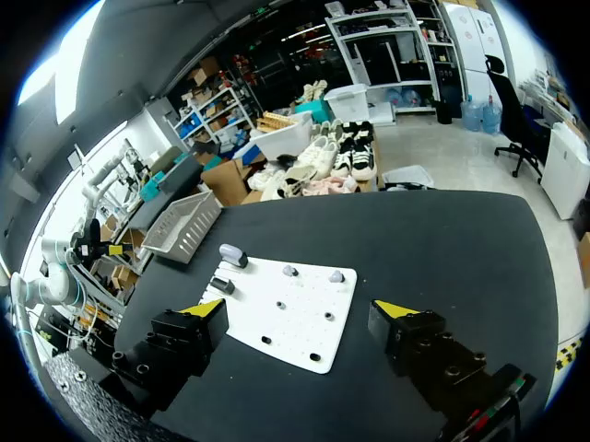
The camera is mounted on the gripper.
Measured from the camera, the spot at pixel (224, 133) is one hundred twenty-nine inches away.
From the look of it, the spot at pixel (376, 364) is seven inches from the camera.
Comparing the spot at pixel (228, 171) and the spot at pixel (398, 341), the smaller distance from the camera belongs to the spot at pixel (398, 341).
Given the spot at pixel (324, 105) and the spot at pixel (175, 223), the farther one from the lens is the spot at pixel (324, 105).
The depth of the spot at pixel (242, 229) is nineteen inches.
The spot at pixel (224, 133) lies at a distance from the spot at pixel (175, 223) of about one hundred thirty inches.
